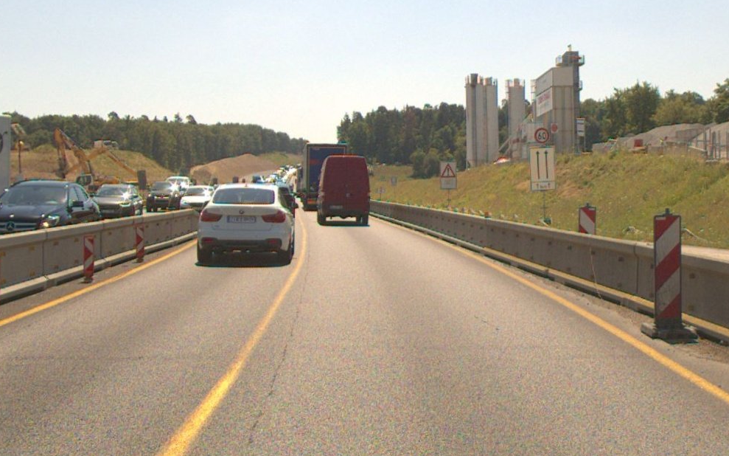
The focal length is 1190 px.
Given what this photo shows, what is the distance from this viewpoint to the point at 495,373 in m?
9.82

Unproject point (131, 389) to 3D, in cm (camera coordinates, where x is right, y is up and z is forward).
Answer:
(-177, -118, 926)

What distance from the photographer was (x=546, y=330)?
1268 cm

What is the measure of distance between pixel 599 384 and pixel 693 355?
1938 mm

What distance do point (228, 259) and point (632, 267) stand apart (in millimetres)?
11096

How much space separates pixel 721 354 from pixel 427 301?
5702 mm

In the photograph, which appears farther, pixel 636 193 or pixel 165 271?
pixel 636 193

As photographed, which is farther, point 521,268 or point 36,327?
point 521,268

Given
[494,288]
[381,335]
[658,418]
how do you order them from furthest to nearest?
1. [494,288]
2. [381,335]
3. [658,418]

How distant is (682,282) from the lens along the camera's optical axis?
40.1 ft

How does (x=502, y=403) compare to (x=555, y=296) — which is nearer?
(x=502, y=403)

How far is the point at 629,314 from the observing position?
14224 millimetres

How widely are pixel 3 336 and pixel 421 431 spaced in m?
6.14

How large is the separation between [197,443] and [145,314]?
282 inches

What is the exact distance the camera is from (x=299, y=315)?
14145 mm

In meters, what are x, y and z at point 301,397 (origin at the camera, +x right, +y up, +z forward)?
(-0.46, -1.17, 8.76)

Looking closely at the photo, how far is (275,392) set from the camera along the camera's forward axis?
29.6ft

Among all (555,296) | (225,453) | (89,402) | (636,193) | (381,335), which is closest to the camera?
(225,453)

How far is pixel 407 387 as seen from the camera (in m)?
9.24

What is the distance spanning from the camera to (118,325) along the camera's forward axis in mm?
13332

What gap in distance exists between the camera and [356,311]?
1473 centimetres

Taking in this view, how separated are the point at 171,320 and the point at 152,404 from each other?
17.6 feet

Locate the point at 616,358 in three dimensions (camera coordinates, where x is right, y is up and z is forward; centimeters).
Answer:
(226, -111, 1061)
